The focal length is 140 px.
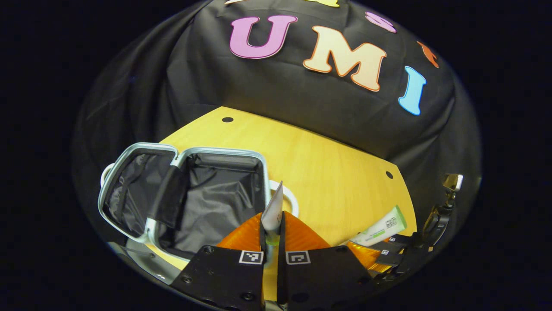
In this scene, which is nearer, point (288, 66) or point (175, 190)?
point (175, 190)

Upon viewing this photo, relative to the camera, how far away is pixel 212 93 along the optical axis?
632 millimetres

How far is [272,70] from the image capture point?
0.467 meters

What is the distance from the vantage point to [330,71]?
0.405 metres

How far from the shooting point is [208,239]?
0.691 feet

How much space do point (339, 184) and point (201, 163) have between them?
0.428 m

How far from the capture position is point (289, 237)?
0.088m

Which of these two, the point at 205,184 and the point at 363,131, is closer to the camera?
the point at 205,184

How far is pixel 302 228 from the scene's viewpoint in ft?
0.329

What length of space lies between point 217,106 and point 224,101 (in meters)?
0.079

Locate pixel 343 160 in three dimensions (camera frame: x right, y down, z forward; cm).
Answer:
(28.0, 1.3, 51.7)

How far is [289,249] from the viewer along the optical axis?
7.2 centimetres

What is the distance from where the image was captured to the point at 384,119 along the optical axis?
46.4 cm

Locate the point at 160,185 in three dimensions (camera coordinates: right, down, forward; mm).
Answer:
(-241, 65, 207)

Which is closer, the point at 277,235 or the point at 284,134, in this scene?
the point at 277,235

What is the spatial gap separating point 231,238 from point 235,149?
28.9 cm

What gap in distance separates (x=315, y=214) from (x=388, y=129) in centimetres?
56.7
